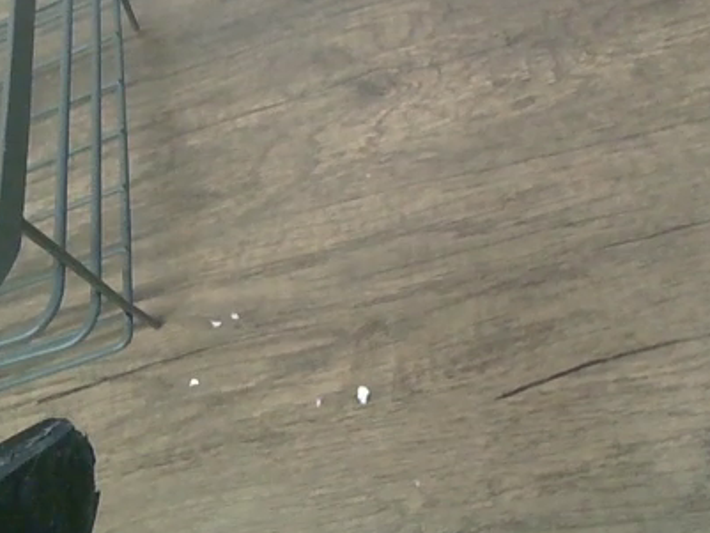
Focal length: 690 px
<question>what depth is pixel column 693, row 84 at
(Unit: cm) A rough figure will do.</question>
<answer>27 cm</answer>
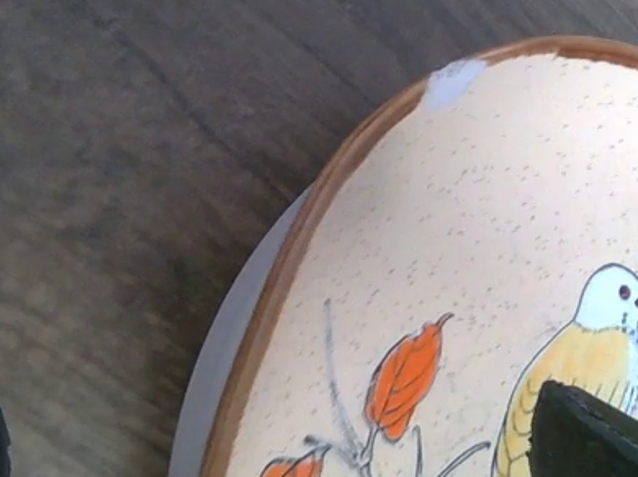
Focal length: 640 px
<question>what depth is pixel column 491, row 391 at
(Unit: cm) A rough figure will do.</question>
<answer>15 cm</answer>
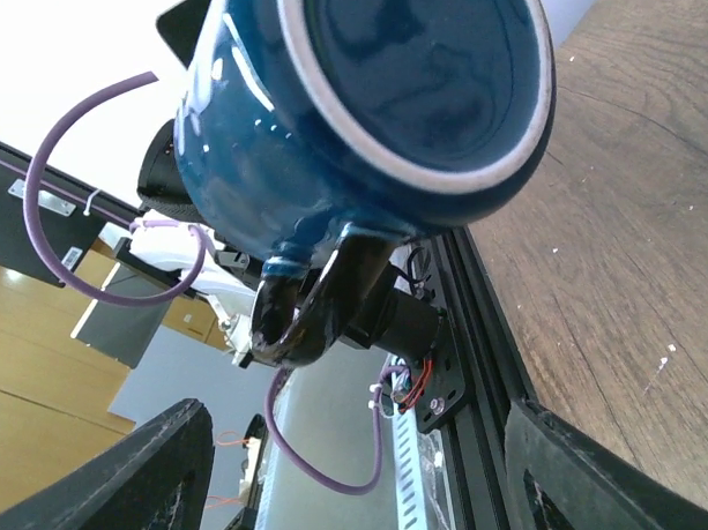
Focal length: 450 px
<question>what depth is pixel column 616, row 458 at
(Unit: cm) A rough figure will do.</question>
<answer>7 cm</answer>
